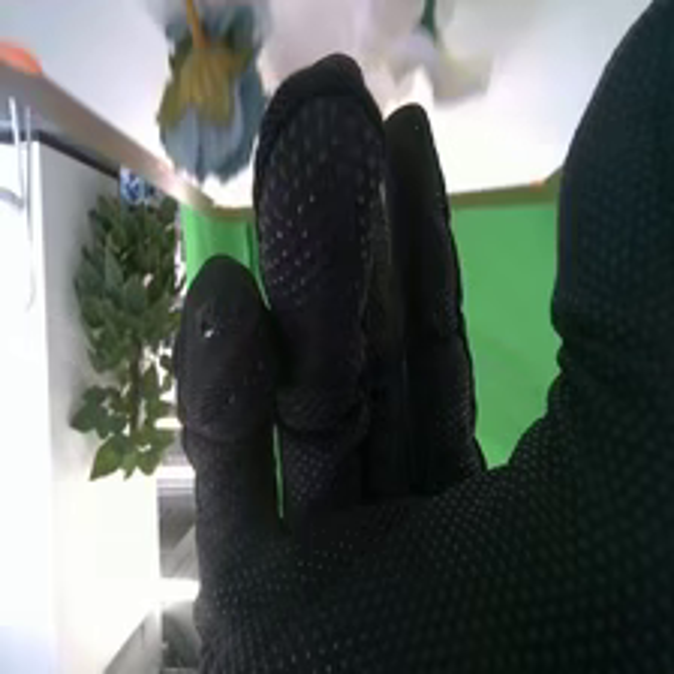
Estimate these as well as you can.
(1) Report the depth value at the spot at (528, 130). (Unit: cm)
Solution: 20.9
